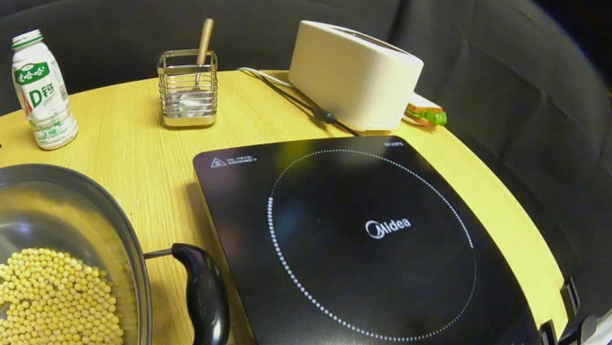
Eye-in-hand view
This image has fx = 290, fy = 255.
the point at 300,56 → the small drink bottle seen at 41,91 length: 41 cm.
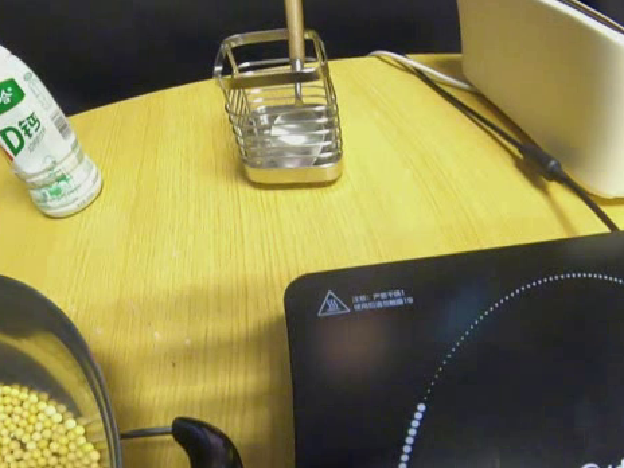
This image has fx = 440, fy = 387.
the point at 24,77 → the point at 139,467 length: 31 cm.
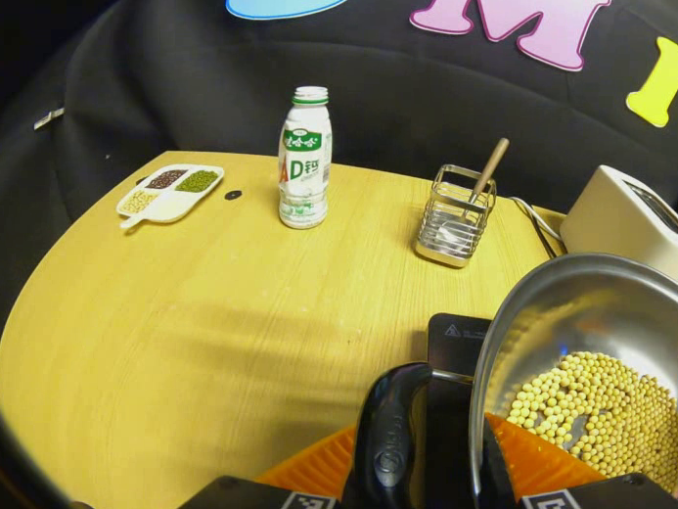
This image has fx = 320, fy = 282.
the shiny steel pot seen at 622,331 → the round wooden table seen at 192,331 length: 39 cm.
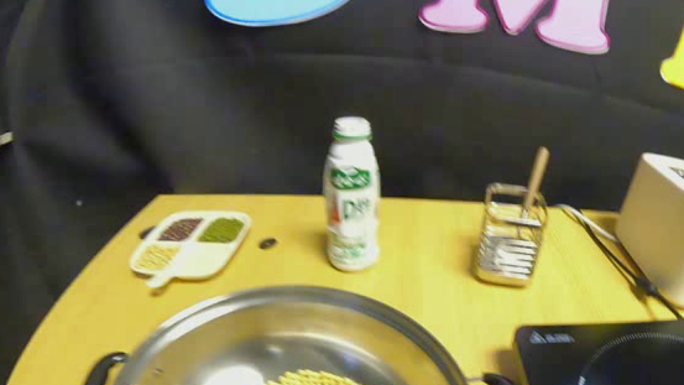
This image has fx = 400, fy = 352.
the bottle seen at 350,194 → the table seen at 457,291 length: 18 cm.
